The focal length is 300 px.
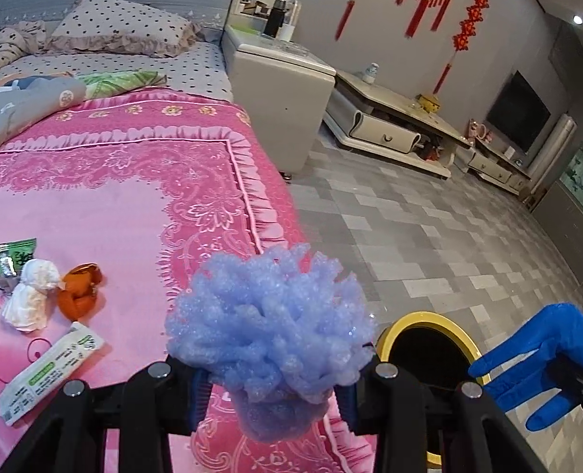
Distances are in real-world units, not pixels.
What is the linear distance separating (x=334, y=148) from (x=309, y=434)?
1.99 m

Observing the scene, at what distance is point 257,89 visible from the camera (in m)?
1.09

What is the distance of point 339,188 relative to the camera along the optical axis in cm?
162.9

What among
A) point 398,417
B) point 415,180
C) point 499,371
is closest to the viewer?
point 398,417

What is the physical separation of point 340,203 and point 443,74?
7.141ft

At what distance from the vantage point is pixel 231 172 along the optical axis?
1.534 ft

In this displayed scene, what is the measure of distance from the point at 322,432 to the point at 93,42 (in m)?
1.67

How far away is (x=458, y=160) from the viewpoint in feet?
10.22

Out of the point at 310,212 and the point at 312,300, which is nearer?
the point at 312,300

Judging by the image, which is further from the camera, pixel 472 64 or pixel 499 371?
pixel 472 64

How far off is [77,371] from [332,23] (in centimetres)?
253.8

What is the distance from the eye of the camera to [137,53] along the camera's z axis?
1.08 meters

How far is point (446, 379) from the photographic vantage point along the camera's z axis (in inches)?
18.61

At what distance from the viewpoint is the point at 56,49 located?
2.848 ft

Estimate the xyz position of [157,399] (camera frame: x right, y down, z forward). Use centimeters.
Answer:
(-3.5, 4.4, 6.4)

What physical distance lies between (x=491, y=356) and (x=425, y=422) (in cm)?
15.6

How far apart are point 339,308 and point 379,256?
1288mm

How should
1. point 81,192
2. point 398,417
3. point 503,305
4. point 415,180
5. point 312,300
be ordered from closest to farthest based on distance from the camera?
point 398,417 → point 312,300 → point 81,192 → point 503,305 → point 415,180

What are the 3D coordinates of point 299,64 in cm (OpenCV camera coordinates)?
(4.1, -72.6, 109.4)

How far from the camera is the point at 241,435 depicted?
206 millimetres

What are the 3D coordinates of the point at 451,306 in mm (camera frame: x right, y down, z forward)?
(777, 336, 1250)

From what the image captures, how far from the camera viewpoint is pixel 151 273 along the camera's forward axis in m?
0.30
